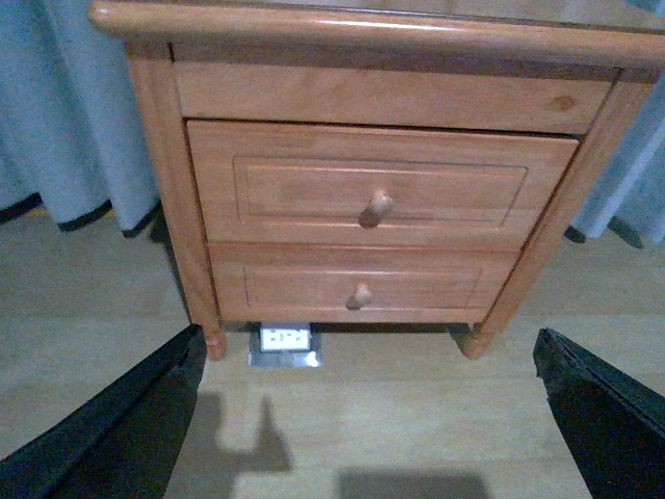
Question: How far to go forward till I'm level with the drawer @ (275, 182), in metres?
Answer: 0.308 m

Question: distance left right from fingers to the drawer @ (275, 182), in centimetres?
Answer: Left: 6.3 cm

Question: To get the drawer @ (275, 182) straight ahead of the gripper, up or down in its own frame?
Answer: Down

